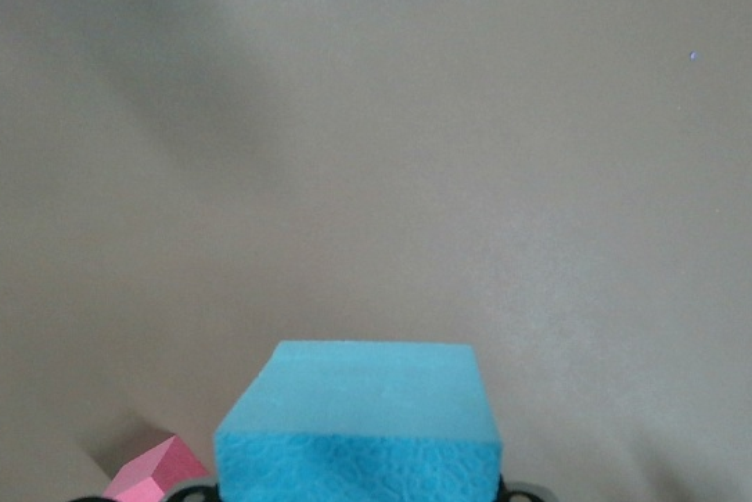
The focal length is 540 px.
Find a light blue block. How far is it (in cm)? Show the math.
Pixel: (359, 454)
Opposite edges: (218, 467), (499, 467)
Apparent size = 499 - 218 = 281 px
True size: about 5.6 cm
Distance from the camera = focal length * true size / apparent size = 540 * 5.6 / 281 = 10.8 cm
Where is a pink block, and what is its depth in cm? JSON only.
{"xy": [168, 465], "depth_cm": 44.0}
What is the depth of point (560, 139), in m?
0.429
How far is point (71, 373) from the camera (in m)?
0.451
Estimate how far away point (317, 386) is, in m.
0.126
